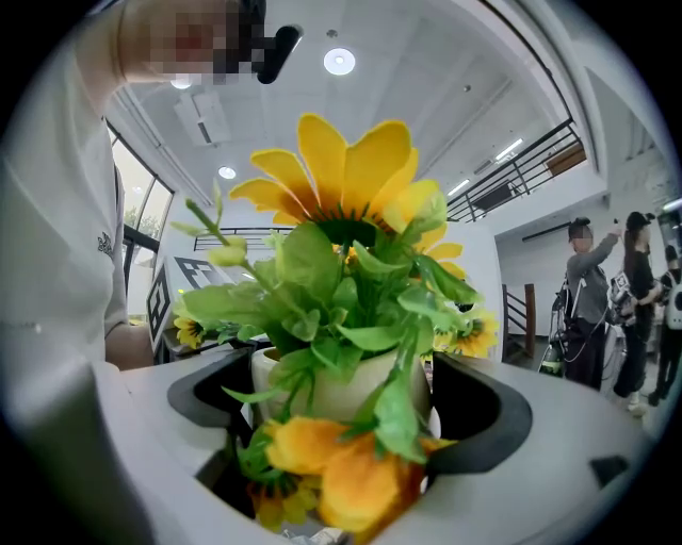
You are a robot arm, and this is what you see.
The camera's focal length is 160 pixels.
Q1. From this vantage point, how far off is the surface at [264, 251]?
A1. Looks like 4.89 m.

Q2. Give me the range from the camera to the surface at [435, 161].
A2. Roughly 4.70 m.

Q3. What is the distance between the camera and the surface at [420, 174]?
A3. 5.40 m or so.

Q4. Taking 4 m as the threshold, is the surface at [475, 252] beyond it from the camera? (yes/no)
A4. No

